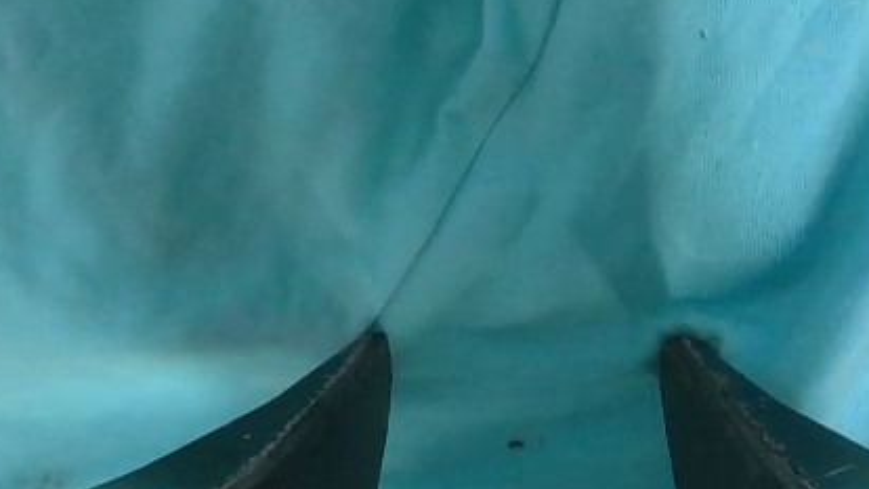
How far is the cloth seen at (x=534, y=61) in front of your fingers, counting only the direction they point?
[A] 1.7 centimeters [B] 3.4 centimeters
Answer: [A]
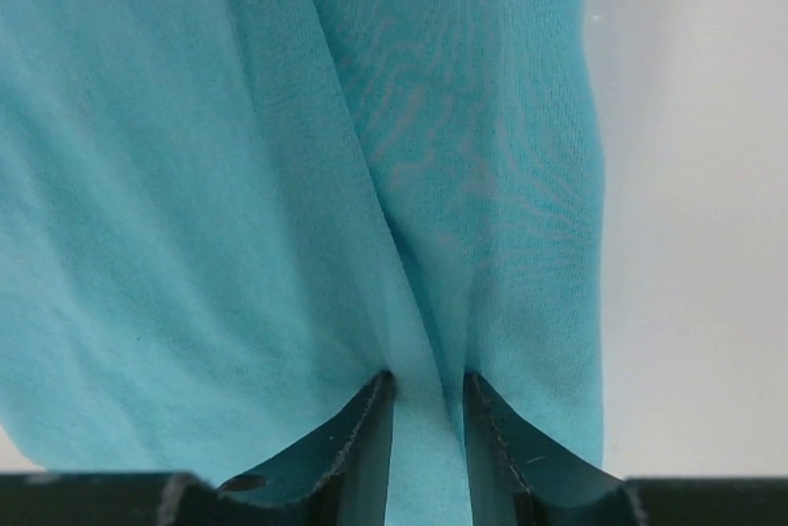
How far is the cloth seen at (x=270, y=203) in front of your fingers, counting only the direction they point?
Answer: 2.0 centimeters
